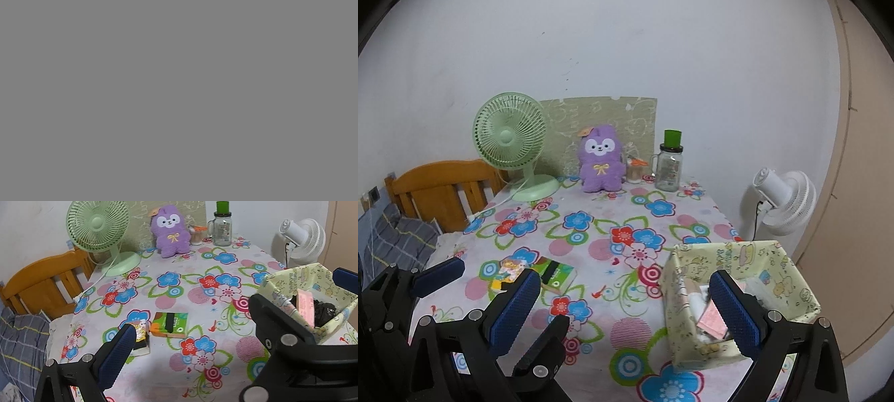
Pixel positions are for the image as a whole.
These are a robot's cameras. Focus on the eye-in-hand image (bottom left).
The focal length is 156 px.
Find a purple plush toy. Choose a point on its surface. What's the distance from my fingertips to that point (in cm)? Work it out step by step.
Where the fingertips would meet: at (199, 321), depth: about 13.1 cm
Purple plush toy: at (171, 235), depth: about 57.0 cm
Ahead = object depth - fingertip depth = 57.0 - 13.1 = 43.9 cm
Right of the fingertips: about -10.6 cm
Down from the fingertips: about -20.6 cm
Straight-line distance = sqrt(ahead^2 + right^2 + down^2) = sqrt(43.9^2 + (-10.6)^2 + (-20.6)^2) = 49.6 cm
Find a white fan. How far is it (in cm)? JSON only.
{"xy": [302, 238], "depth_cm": 71.1}
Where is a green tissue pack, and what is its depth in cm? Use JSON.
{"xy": [170, 324], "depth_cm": 30.0}
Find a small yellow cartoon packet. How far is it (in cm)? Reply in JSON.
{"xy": [141, 332], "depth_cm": 28.7}
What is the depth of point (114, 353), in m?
0.08
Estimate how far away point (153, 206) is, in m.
0.60
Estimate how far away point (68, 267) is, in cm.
54.7
